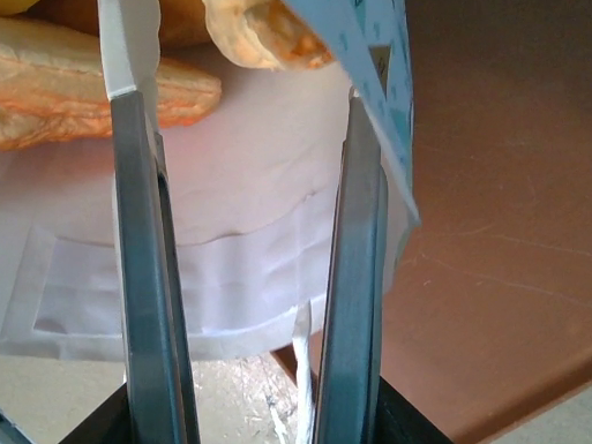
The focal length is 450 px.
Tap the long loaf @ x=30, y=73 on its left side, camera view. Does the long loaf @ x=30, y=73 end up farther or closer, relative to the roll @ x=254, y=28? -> closer
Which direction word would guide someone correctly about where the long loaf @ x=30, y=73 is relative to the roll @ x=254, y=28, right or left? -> left
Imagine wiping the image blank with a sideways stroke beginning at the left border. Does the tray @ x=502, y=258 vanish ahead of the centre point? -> no
